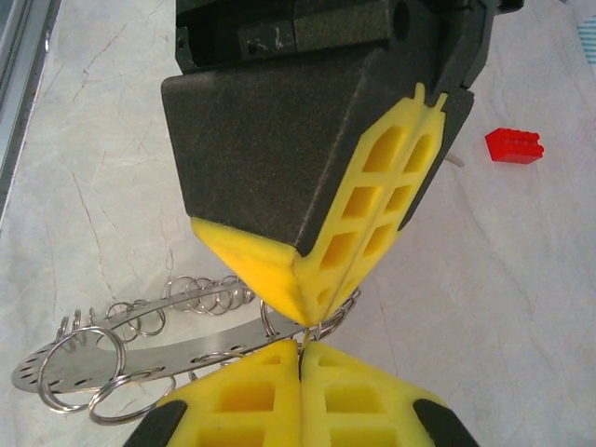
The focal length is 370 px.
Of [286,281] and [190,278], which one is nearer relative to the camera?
[286,281]

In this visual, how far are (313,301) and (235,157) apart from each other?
0.119 feet

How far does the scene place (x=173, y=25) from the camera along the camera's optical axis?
0.28 m

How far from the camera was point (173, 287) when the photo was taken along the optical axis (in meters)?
0.23

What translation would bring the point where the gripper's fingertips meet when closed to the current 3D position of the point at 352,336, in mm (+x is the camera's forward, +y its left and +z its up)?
(176, -42, -47)

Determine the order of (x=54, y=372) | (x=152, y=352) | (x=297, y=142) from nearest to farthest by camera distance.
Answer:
(x=297, y=142) < (x=54, y=372) < (x=152, y=352)

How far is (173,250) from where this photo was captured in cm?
23.4

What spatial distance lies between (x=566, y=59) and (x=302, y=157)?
2.280 feet

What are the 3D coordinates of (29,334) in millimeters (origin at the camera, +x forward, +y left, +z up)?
(190, 139, -58)

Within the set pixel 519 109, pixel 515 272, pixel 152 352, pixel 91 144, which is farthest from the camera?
pixel 519 109

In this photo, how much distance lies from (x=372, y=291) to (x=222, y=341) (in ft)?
0.41

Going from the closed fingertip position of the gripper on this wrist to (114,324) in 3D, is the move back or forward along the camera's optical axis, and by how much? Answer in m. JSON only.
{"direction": "forward", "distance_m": 0.112}

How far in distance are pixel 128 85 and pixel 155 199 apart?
8.6cm

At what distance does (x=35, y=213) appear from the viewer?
0.21 metres

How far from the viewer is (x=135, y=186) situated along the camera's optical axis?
0.774 ft

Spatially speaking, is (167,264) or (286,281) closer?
(286,281)

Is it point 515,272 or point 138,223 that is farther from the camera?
point 515,272

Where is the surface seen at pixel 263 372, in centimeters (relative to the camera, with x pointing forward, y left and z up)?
(7.5, 0.6, -3.0)

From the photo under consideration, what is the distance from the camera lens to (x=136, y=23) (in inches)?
10.66

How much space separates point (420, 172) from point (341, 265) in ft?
0.10

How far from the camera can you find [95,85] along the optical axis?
244 millimetres

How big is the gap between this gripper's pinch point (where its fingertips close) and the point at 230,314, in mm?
152

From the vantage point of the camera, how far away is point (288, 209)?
0.221ft

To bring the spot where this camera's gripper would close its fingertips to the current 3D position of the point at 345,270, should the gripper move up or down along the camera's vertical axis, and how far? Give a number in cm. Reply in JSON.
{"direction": "up", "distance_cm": 2.4}

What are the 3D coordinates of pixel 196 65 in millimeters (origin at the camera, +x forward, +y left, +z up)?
(87, 23, 38)

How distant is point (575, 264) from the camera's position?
41.0 cm

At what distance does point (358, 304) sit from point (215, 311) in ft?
0.36
